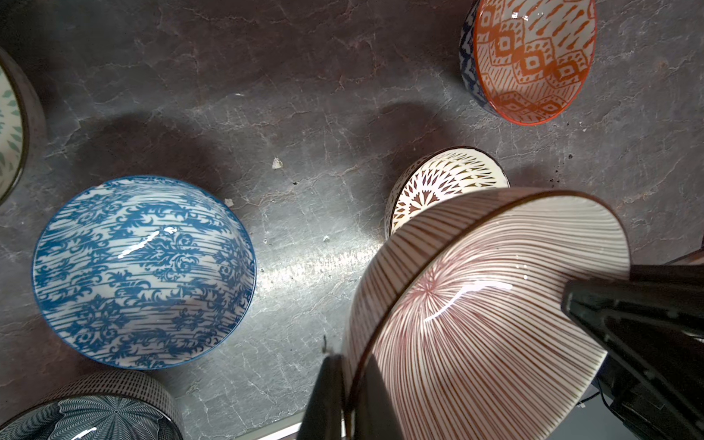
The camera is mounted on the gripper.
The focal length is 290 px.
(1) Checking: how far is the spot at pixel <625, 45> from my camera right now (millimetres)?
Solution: 315 millimetres
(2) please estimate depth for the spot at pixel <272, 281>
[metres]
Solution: 0.260 metres
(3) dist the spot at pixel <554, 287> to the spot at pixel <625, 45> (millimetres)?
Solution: 351 millimetres
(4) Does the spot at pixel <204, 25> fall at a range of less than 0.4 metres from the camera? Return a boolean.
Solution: true
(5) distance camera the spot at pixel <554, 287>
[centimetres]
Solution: 13.0 centimetres
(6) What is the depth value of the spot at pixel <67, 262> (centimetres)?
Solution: 17.4 centimetres
